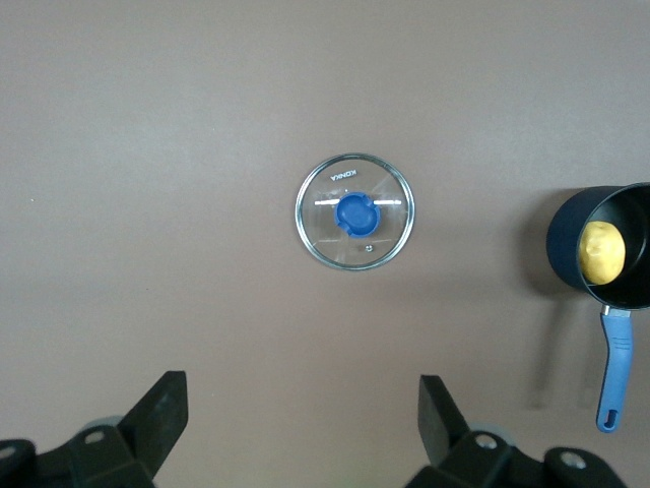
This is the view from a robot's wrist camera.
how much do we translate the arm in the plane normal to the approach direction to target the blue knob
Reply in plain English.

Adjust 4.9 cm to the right and 7.3 cm up.

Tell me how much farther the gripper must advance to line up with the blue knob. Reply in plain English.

36.3 cm forward.

